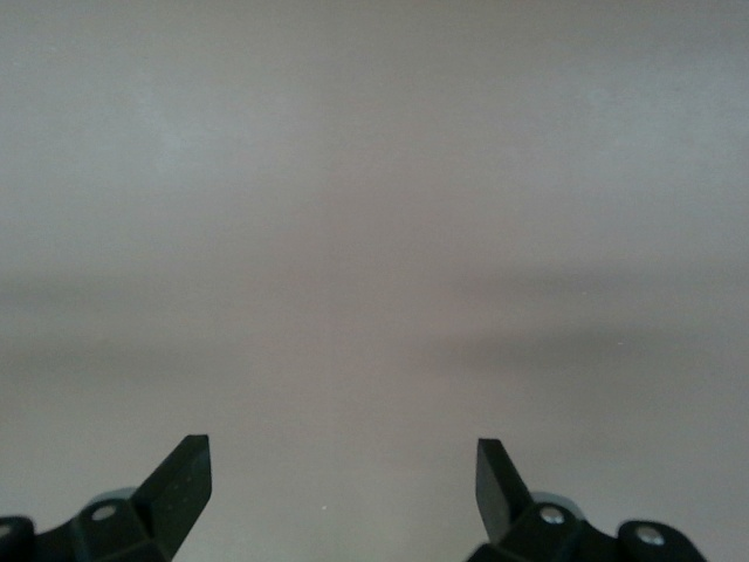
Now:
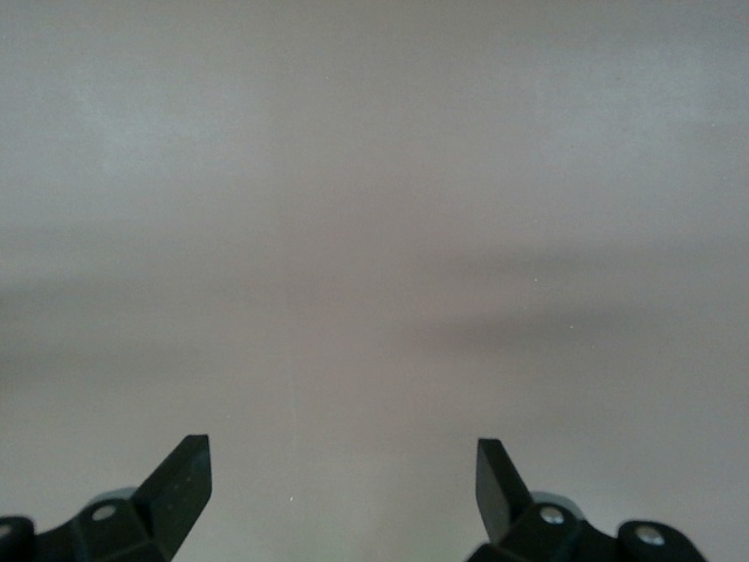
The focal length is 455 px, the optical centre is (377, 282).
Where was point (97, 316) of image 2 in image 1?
[143, 314]
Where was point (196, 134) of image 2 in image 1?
[248, 136]
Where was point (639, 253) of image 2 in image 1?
[695, 269]
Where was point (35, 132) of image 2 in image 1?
[96, 133]
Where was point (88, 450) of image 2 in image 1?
[126, 447]
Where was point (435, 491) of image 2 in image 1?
[472, 508]
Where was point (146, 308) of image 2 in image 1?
[191, 308]
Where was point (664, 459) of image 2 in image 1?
[716, 488]
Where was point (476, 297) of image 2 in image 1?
[522, 309]
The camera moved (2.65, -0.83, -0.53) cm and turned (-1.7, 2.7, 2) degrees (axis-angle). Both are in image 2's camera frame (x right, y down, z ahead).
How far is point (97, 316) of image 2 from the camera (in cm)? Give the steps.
Same point in image 1: (143, 314)
Lens distortion: small
Without the rotation = (143, 314) rotated by (1.7, -2.7, -2) degrees = (117, 310)
Disparity in x = 117 - 97 = 20 px
Pixels from centre = 117 - 377 = -260 px
Depth = (focal length * move right - pixels from centre * move ahead) / disparity = (455 * 2.65 - (-260) * (-0.53)) / 20 = (1205.75 - 137.8) / 20 = 1067.95 / 20 = 53.4 cm
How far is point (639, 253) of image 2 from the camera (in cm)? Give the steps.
Same point in image 1: (695, 269)
Lens distortion: small
Without the rotation = (695, 269) rotated by (1.7, -2.7, -2) degrees = (664, 246)
Disparity in x = 664 - 639 = 25 px
Pixels from centre = 664 - 377 = 287 px
Depth = (focal length * move right - pixels from centre * move ahead) / disparity = (455 * 2.65 - 287 * (-0.53)) / 25 = (1205.75 - (-152.11)) / 25 = 1357.86 / 25 = 54.3 cm
